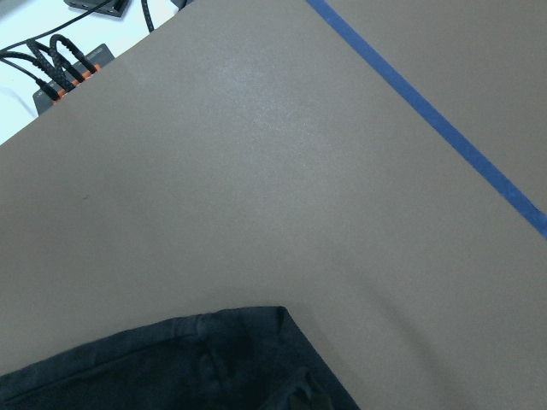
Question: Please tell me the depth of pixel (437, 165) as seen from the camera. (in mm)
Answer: ~247 millimetres

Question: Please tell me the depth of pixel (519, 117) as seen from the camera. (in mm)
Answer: ~248 millimetres

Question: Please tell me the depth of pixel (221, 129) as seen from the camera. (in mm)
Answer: ~275 millimetres

